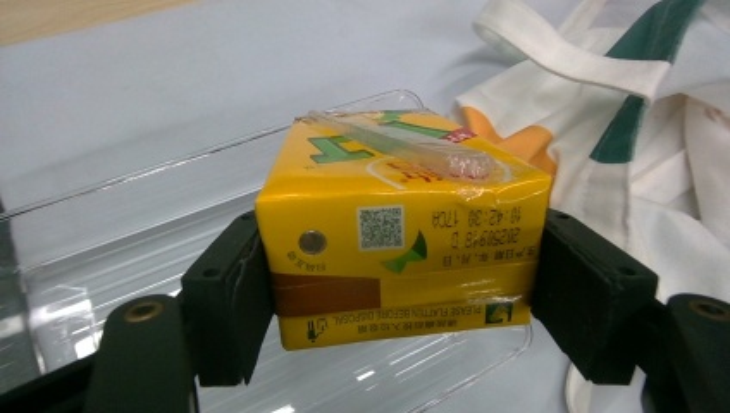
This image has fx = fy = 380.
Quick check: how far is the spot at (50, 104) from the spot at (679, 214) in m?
Approximately 0.465 metres

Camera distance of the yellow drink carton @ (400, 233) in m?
Approximately 0.081 metres

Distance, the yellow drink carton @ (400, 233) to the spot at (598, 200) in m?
Approximately 0.181 metres

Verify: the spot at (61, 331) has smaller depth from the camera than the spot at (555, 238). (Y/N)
N

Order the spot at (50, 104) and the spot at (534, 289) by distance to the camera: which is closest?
The spot at (534, 289)

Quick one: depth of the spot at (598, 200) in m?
Approximately 0.212 metres

